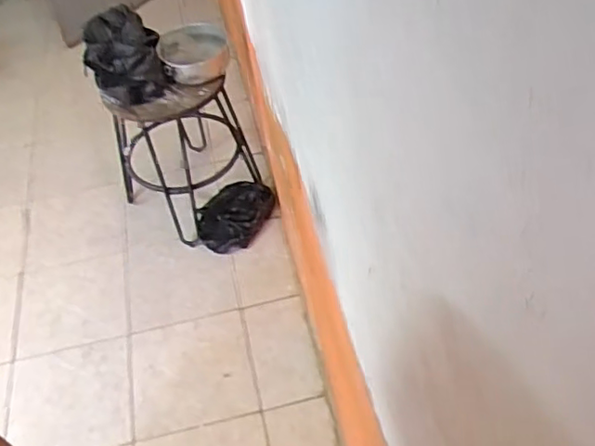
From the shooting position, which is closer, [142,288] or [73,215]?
[142,288]

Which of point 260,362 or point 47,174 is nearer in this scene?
point 260,362

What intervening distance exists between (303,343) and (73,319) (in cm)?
67.9

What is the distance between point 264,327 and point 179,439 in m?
0.358

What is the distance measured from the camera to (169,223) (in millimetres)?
1913

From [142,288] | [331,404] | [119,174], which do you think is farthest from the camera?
[119,174]

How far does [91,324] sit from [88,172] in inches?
24.51

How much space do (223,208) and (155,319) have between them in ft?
1.324

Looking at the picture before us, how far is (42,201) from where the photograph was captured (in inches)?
82.22

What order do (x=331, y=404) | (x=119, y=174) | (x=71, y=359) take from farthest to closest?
(x=119, y=174) > (x=71, y=359) > (x=331, y=404)

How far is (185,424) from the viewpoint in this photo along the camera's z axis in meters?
1.504

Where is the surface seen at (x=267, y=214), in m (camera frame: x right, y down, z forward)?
(-0.094, -0.026, 1.944)

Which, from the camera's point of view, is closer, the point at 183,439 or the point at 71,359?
the point at 183,439

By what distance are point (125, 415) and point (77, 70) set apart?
1592mm

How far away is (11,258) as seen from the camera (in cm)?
193.9

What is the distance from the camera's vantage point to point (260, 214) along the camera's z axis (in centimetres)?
194.3

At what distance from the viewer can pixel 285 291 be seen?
69.18 inches

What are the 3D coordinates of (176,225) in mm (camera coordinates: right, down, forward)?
(-370, 9, 1895)

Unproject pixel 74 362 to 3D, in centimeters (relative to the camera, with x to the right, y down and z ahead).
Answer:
(-59.0, 36.9, 163.6)

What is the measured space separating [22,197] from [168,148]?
20.93 inches

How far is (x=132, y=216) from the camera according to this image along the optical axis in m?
1.975

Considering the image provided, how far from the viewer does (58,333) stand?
1.728 m

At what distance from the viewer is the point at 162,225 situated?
191.6cm
